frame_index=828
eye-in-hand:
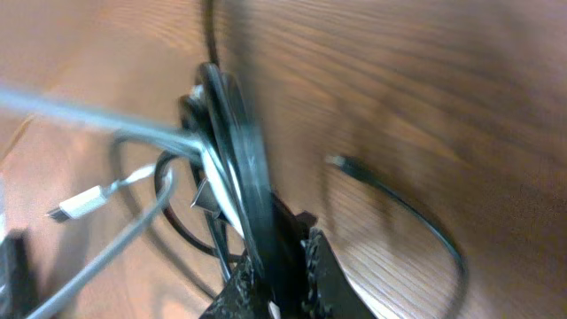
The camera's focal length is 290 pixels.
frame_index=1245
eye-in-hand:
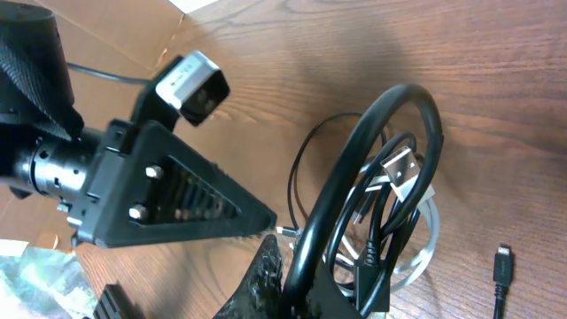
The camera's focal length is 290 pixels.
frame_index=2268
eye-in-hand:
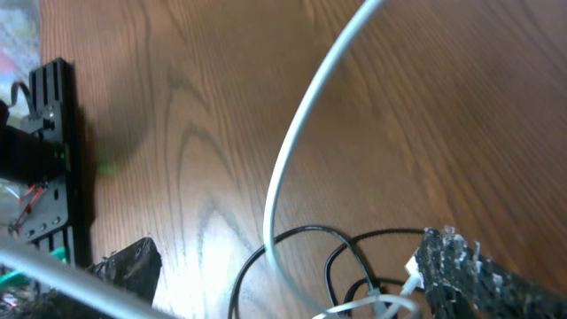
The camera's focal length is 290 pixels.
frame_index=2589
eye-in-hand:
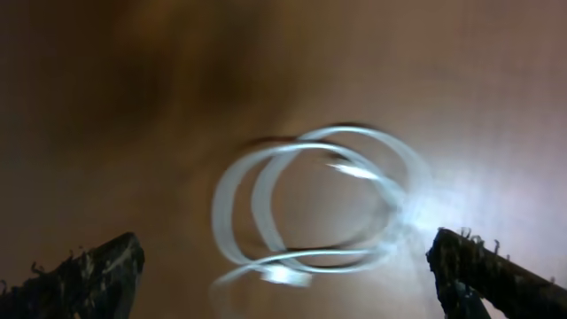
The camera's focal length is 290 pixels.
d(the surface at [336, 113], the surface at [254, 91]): 2.1 in
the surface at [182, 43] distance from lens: 7.1 in
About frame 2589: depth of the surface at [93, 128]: 7.7 in
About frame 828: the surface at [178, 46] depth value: 16.2 in
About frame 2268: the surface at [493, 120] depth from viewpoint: 12.0 in
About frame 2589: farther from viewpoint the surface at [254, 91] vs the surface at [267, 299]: the surface at [267, 299]
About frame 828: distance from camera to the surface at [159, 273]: 10.7 in
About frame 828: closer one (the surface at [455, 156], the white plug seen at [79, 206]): the surface at [455, 156]
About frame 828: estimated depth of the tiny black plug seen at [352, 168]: 8.0 in
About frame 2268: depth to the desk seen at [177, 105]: 16.0 in
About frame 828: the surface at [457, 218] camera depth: 6.2 in
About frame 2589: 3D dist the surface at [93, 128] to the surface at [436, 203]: 9.4 in
